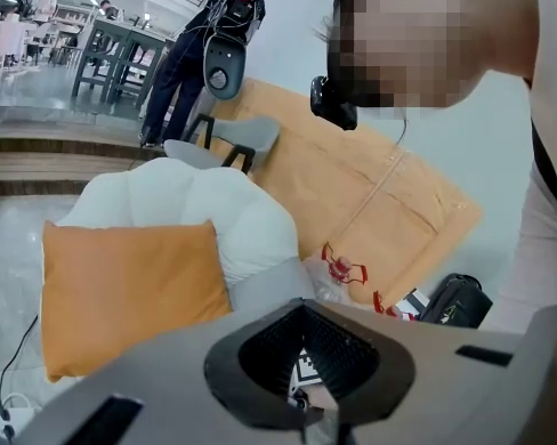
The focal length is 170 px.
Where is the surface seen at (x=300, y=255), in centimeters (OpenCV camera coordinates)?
(12.3, 18.5, 95.6)

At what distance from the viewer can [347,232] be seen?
77.5cm

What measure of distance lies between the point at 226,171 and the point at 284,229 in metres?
0.302

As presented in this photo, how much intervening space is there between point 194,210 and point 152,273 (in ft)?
0.883

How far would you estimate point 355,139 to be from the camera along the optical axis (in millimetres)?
700

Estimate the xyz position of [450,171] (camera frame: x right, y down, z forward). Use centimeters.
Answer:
(84.5, -24.8, 58.6)

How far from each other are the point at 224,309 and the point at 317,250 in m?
0.568

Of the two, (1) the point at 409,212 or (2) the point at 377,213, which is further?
(2) the point at 377,213

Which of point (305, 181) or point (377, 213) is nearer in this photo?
point (377, 213)

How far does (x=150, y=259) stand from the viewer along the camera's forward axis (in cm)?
38.7

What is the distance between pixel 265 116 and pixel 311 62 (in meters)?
0.486

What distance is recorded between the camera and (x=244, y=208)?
1.948 feet

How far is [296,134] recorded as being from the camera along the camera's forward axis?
36.02 inches

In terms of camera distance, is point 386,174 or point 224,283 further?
point 386,174

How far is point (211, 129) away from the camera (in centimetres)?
101.8

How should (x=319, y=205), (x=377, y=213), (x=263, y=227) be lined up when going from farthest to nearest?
1. (x=319, y=205)
2. (x=377, y=213)
3. (x=263, y=227)

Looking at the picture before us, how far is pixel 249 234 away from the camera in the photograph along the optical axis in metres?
0.568

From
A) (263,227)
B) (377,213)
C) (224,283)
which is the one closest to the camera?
(224,283)

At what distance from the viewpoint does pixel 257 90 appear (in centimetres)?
110.1

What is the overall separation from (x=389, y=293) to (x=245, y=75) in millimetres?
1917

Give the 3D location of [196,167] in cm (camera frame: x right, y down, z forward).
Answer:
(-38.1, -25.1, 74.7)

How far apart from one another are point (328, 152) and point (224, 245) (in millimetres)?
652

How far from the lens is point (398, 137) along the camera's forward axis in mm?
729
